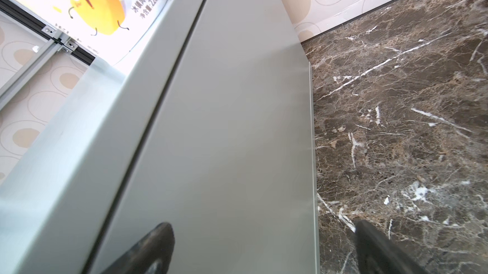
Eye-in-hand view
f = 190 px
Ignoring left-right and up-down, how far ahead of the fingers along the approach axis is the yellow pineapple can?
Roughly 3 inches

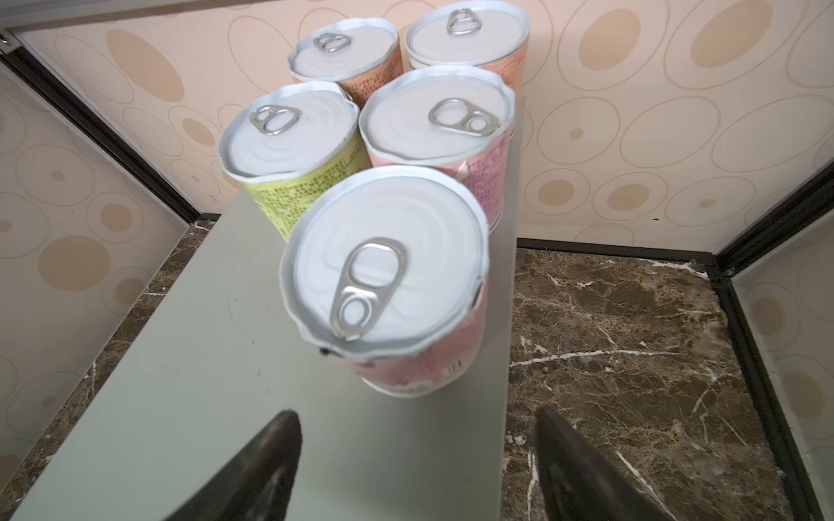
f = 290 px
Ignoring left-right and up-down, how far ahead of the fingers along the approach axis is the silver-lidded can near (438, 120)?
Roughly 3 inches

